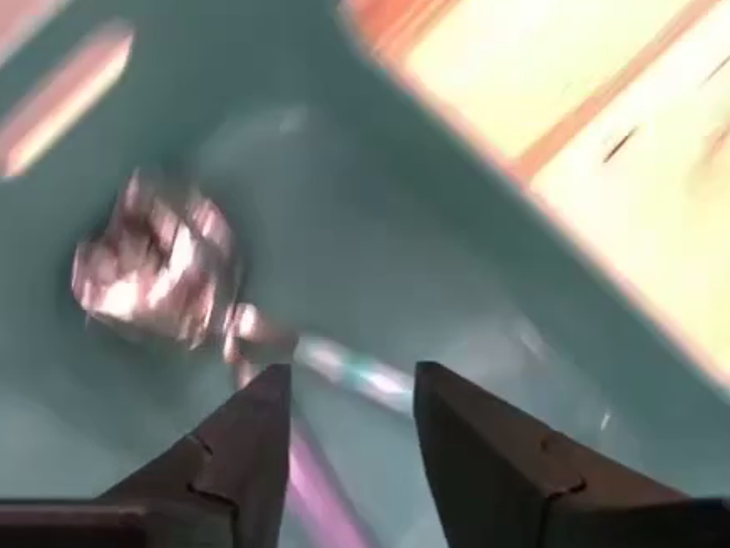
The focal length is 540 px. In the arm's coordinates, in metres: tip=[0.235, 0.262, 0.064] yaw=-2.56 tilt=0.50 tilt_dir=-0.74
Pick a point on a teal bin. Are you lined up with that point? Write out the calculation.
Teal bin: pixel (409, 258)
Spot straight below the gripper: (371, 381)
Error right in the image ≈ 0.014 m
Error up in the image ≈ 0.040 m
Image right, in the arm's axes = (cos(yaw), sin(yaw)) = (cos(-2.56), sin(-2.56)) = (-0.836, -0.549)
Image up, in the arm's axes = (-sin(yaw), cos(yaw)) = (0.549, -0.836)
Move = error right × image right + error up × image up = 0.014 × (-0.836, -0.549) + 0.040 × (0.549, -0.836) = (0.010, -0.041) m
New position = tip + move = (0.235, 0.262) + (0.010, -0.041) = (0.245, 0.221) m
Length of the move = √(0.010² + (-0.041)²) = 0.042 m
Lined up (within 0.02 m)? 0.042 ≥ 0.02, so no
